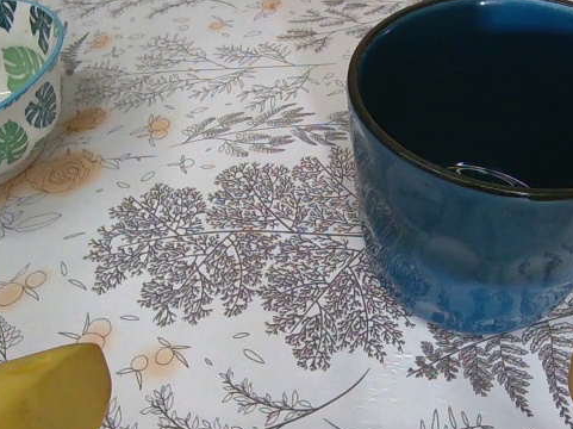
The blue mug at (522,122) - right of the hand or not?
yep
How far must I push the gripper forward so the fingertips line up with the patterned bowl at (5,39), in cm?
19.0
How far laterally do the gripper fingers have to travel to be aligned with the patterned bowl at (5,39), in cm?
17.6 left
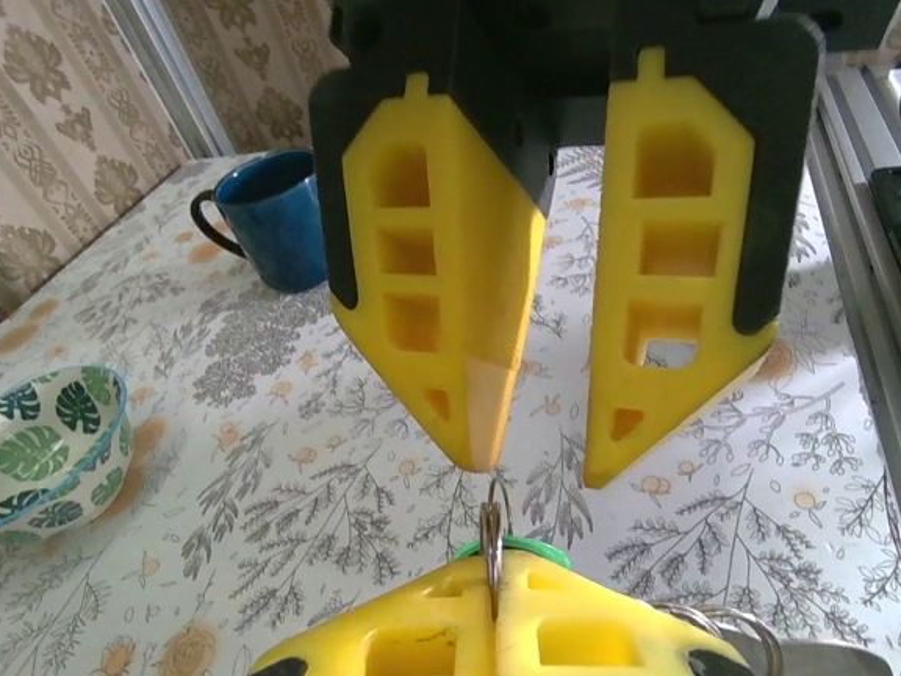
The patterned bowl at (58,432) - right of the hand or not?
nope
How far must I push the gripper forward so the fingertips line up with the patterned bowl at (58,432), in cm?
26.5
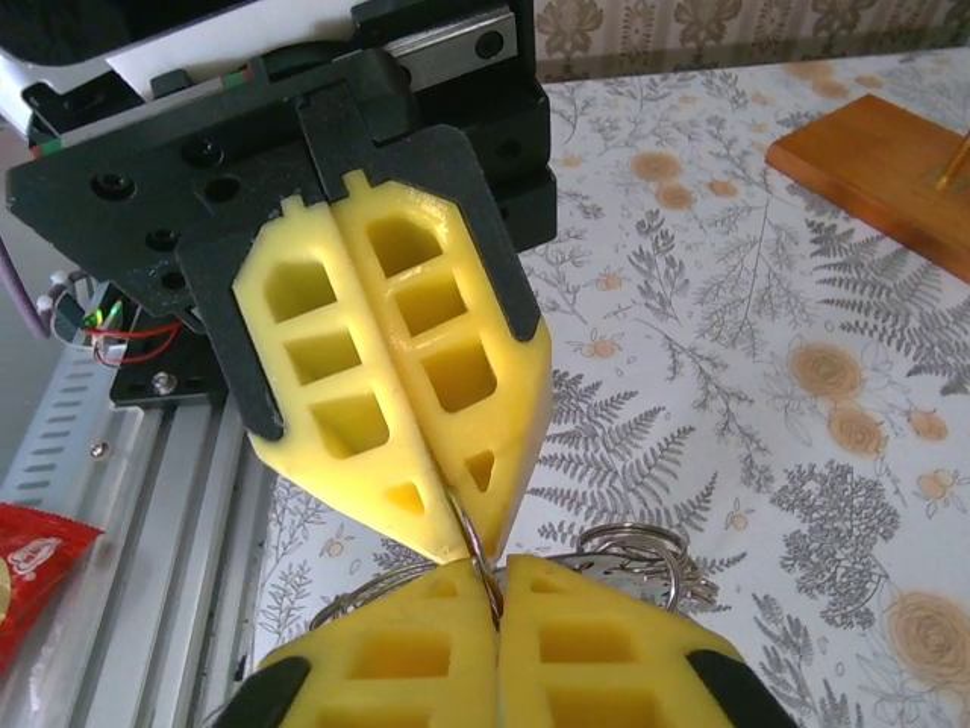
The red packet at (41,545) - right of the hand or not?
nope
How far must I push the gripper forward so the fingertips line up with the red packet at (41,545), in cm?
15.3
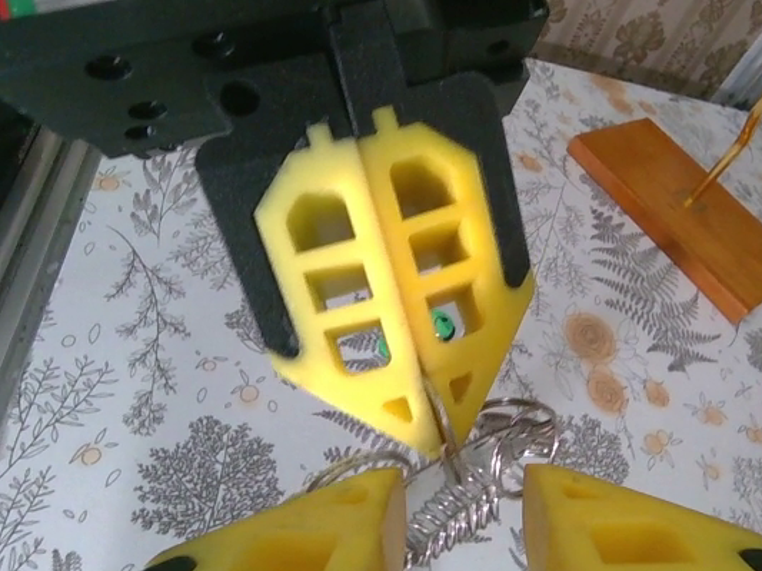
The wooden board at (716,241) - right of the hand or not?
yep
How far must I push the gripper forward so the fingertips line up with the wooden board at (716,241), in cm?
37.6
